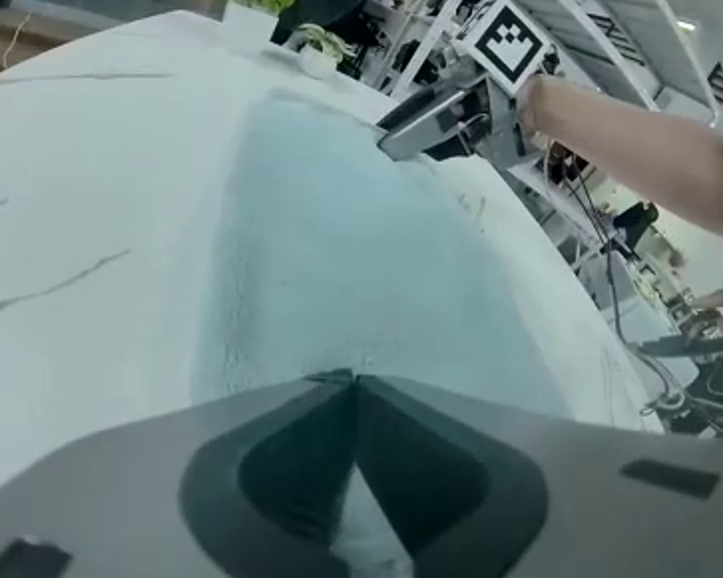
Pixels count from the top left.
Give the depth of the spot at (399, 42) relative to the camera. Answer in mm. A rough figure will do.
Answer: 1388 mm
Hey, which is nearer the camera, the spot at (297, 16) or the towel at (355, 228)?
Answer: The towel at (355, 228)
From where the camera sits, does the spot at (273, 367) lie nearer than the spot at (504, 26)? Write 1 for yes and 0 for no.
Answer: 1
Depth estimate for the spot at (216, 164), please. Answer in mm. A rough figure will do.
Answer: 174 mm
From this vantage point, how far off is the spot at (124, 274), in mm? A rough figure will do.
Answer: 107 mm
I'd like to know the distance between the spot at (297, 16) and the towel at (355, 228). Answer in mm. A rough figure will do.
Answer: 1330 mm
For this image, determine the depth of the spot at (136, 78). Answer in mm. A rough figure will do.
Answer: 181 mm
